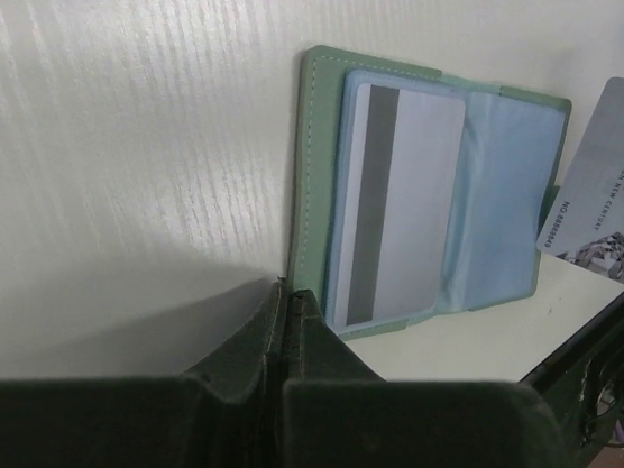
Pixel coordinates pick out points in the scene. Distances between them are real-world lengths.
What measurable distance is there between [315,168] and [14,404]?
4.62 inches

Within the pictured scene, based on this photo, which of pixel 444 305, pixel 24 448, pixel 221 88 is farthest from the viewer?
pixel 444 305

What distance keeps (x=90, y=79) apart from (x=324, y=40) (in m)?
0.071

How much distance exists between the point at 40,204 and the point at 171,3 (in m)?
0.060

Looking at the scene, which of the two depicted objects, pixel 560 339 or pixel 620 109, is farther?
pixel 560 339

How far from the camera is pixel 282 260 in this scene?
14.8 cm

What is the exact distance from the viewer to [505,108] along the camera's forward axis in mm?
184

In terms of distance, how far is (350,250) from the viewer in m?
0.155

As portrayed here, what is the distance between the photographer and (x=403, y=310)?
0.178 metres

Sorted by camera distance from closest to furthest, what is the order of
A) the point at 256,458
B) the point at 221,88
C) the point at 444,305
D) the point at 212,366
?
the point at 256,458, the point at 212,366, the point at 221,88, the point at 444,305

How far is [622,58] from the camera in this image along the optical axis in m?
0.260

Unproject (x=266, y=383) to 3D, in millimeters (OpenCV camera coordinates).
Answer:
(-8, 25, 74)

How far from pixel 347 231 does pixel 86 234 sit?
80 mm

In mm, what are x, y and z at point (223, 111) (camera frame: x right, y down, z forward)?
(-25, -35, 126)

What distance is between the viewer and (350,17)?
0.144m

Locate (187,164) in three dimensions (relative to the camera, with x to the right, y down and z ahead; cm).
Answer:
(-3.5, -1.9, 12.3)

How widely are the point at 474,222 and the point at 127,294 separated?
142mm

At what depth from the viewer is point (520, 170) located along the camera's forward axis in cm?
20.0

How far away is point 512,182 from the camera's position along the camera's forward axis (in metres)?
0.199

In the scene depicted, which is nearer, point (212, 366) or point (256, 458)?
point (256, 458)

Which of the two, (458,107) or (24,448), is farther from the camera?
(458,107)

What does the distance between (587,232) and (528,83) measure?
77mm

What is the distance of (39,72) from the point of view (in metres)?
0.100
